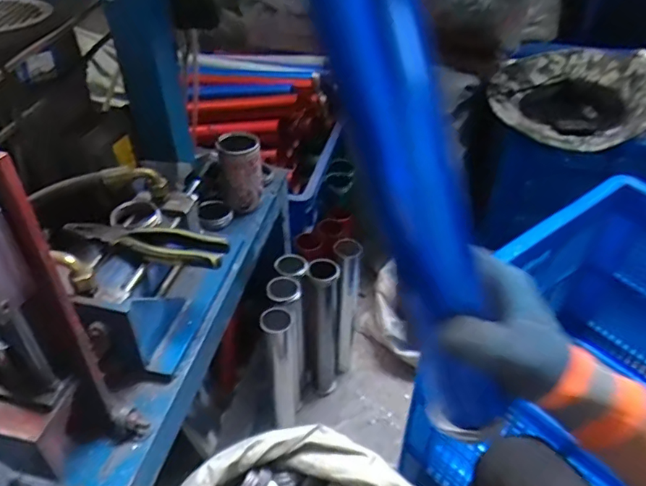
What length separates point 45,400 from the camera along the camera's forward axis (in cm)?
43.6

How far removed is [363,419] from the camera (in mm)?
1061

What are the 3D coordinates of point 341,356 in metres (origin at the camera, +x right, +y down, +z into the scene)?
(0.040, 0.244, 1.100)

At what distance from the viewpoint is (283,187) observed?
892 mm

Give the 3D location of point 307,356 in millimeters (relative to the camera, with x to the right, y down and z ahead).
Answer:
(-30, 226, 1019)

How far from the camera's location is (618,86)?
0.87 m

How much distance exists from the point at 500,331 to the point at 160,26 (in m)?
0.59

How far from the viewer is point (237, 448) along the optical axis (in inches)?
22.90

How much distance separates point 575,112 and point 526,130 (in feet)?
0.29

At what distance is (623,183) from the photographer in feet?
2.60

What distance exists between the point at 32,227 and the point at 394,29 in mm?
281

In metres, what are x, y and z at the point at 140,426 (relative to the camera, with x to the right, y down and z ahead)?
(-0.183, 0.184, 0.514)

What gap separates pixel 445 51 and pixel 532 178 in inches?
14.37

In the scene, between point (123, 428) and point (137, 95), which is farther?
point (137, 95)

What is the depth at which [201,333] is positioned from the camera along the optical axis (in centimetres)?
61.8

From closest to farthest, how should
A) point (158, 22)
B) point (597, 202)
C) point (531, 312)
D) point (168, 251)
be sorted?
point (531, 312)
point (168, 251)
point (158, 22)
point (597, 202)

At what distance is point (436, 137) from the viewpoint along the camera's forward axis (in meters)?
0.27

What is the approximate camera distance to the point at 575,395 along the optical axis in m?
0.33

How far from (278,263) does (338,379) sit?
14.16 inches

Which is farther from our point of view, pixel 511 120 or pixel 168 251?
pixel 511 120

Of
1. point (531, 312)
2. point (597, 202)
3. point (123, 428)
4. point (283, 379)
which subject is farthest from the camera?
point (283, 379)

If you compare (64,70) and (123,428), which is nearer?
(123,428)

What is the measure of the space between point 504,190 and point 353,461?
0.68 metres
